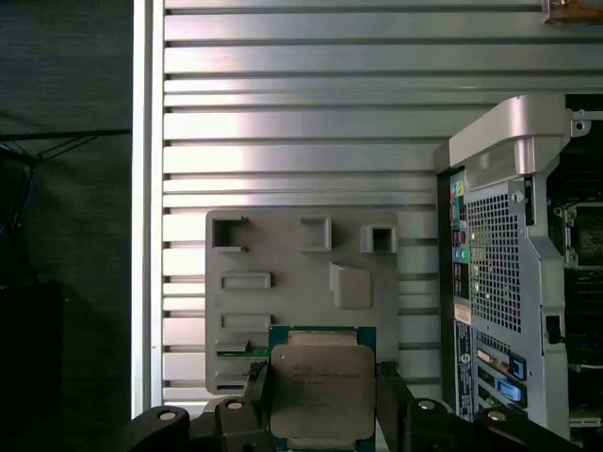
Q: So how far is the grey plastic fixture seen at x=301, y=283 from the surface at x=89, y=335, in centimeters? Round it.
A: Just about 111 centimeters.
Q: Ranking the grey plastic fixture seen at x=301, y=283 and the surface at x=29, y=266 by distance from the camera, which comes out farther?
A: The surface at x=29, y=266 is deeper.
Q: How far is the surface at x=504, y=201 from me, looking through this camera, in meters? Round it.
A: Its depth is about 0.30 meters.
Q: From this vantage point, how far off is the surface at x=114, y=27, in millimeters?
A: Estimated at 1305 millimeters.
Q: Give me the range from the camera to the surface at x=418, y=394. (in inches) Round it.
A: It's 17 inches away.
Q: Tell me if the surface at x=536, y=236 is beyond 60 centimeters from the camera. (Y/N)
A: N
